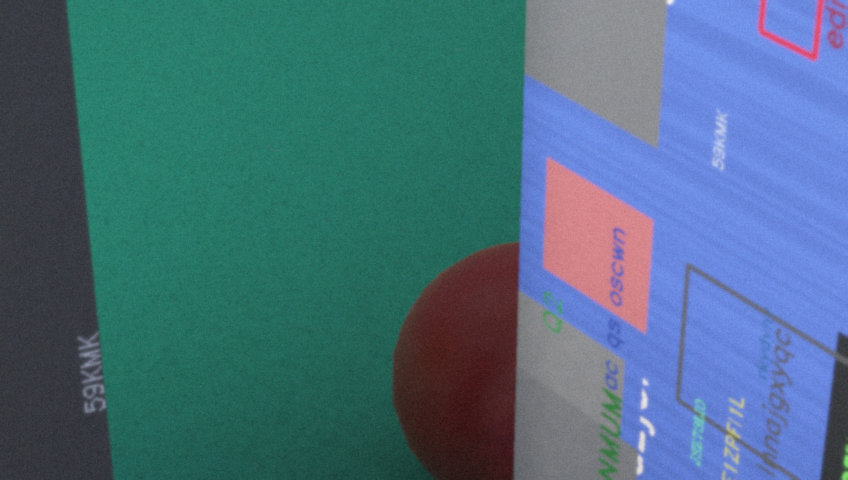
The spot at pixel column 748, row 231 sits 0.329 m from the camera.
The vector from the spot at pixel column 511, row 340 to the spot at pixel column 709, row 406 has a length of 0.095 m.
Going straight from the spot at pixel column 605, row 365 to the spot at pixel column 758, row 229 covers 0.052 m.
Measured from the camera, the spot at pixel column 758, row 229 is 0.327 m away.
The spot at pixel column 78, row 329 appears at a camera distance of 0.335 m.
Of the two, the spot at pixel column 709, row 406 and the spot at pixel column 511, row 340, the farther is the spot at pixel column 511, row 340.
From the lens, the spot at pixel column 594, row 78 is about 0.346 m away.
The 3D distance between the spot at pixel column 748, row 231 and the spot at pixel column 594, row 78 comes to 0.036 m.
